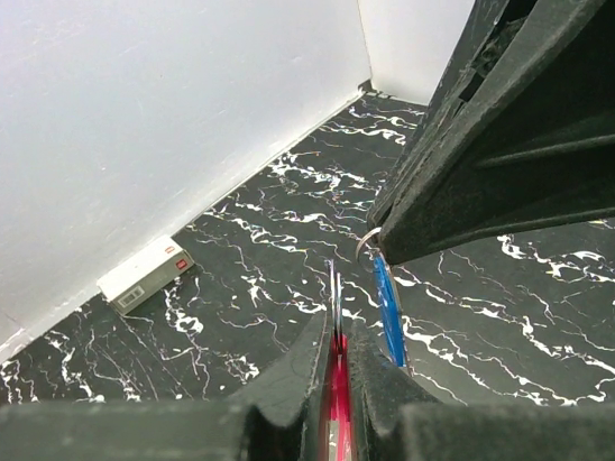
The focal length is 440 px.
The small box seen at (146, 278) measures 0.060 m across.
Relative to the camera, the small box seen at (146, 278) sits at a depth of 0.569 m.
Judging from the image, the small box seen at (146, 278) is about 0.110 m long.
